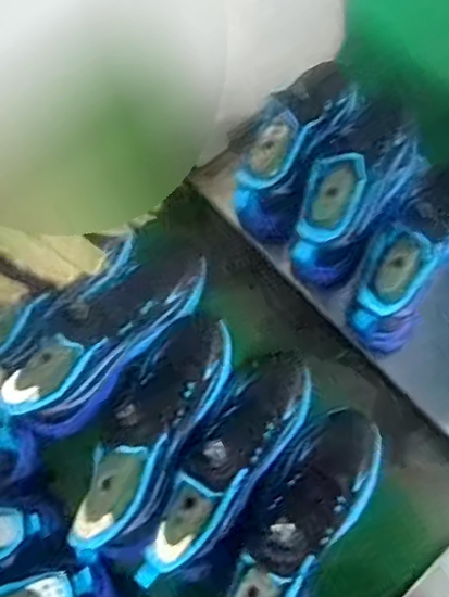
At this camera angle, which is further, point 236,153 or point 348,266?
point 236,153

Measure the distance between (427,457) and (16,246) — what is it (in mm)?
504

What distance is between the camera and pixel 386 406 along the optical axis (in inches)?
28.89

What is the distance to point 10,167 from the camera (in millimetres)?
720

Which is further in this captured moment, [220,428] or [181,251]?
[181,251]

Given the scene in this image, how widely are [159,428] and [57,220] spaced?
26.4 cm

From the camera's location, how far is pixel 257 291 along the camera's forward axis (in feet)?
2.689

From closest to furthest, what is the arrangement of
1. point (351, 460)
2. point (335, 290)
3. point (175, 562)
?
point (175, 562)
point (351, 460)
point (335, 290)

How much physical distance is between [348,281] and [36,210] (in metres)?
0.363

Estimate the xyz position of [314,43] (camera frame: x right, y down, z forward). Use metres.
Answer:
(0.115, -0.323, 0.808)

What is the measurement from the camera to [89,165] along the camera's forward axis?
765 millimetres

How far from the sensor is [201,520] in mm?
632

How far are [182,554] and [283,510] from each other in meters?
0.104

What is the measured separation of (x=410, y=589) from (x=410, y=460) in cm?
13.2

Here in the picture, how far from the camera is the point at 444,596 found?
664 millimetres

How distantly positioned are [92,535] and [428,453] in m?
0.360

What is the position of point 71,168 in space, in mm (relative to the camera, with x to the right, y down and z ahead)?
(-170, -148, 756)

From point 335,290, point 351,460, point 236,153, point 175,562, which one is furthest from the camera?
point 236,153

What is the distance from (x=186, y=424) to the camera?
702mm

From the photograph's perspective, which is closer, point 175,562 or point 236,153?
point 175,562

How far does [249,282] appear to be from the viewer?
0.822 metres

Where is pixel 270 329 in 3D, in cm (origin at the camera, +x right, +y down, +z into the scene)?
(5.8, 3.7, 80.6)

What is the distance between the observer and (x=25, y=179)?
0.732 m
